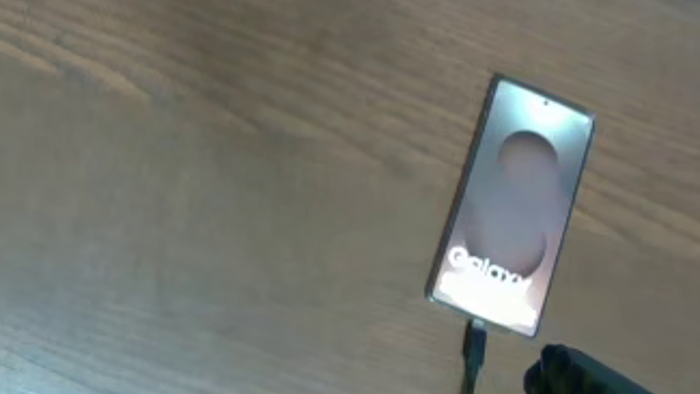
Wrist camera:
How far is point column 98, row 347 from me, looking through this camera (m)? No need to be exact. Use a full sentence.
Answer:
Point column 98, row 347 sits 0.41m from the camera.
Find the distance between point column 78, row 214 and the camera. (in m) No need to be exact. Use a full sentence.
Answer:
In camera coordinates, point column 78, row 214 has a depth of 0.42m.
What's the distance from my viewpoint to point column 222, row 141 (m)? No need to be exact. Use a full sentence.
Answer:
Along the camera's viewing axis, point column 222, row 141 is 0.45m out.
